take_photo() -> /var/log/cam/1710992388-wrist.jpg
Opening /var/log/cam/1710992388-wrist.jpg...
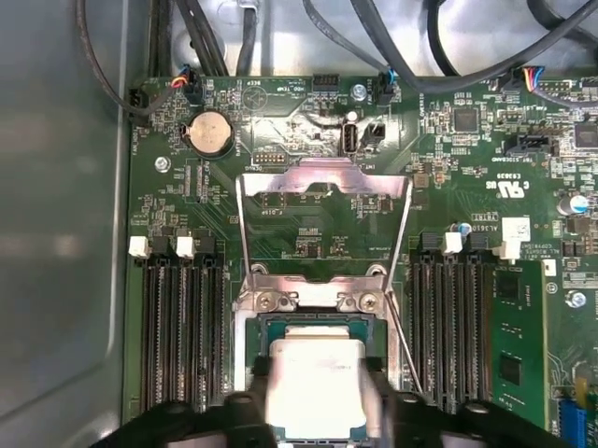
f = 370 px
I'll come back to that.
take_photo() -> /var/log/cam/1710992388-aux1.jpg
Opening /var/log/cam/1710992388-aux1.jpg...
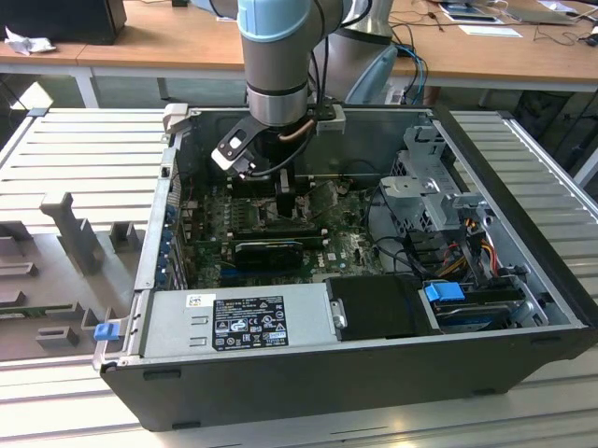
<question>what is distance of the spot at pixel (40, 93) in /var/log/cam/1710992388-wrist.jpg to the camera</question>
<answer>0.121 meters</answer>
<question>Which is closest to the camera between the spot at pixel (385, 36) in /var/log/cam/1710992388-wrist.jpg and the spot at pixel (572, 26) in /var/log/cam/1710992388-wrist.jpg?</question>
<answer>the spot at pixel (385, 36) in /var/log/cam/1710992388-wrist.jpg</answer>
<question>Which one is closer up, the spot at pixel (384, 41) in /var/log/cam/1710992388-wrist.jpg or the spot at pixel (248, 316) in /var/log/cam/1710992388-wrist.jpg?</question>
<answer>the spot at pixel (384, 41) in /var/log/cam/1710992388-wrist.jpg</answer>
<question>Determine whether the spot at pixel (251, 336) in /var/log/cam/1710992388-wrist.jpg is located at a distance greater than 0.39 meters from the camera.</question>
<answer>no</answer>
